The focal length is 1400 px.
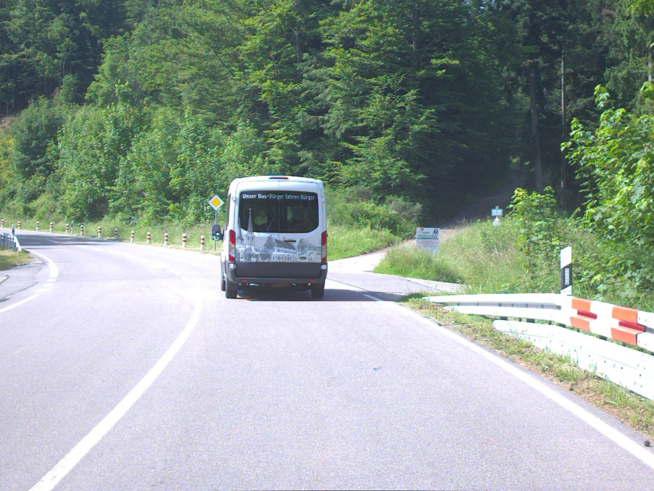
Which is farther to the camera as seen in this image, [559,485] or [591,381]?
[591,381]

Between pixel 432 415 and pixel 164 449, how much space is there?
252cm

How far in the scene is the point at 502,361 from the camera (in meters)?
15.4

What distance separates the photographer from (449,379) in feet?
44.5

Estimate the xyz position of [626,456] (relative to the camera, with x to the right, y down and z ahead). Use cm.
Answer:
(195, 136, 909)

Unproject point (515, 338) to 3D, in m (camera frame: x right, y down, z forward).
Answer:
(2.40, 1.17, 17.84)

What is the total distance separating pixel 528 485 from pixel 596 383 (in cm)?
512

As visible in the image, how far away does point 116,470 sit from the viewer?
8672mm

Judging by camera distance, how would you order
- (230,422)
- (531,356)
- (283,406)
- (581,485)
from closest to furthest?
(581,485)
(230,422)
(283,406)
(531,356)

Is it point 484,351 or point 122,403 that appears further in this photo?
point 484,351

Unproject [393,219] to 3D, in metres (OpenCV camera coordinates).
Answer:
(3.70, -1.42, 77.81)

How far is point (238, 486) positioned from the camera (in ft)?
26.8

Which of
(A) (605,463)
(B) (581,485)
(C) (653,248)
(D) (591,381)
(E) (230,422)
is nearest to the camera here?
(B) (581,485)

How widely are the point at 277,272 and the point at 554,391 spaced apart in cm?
1447

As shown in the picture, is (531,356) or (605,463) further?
(531,356)

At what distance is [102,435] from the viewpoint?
10.1 metres

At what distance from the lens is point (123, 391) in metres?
12.7

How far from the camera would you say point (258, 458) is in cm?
906

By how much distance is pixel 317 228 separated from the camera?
2693 centimetres

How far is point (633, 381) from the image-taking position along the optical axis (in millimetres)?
12514

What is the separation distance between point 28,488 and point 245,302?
18.1 meters

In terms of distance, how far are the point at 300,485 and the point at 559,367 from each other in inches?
257

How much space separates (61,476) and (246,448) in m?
1.48
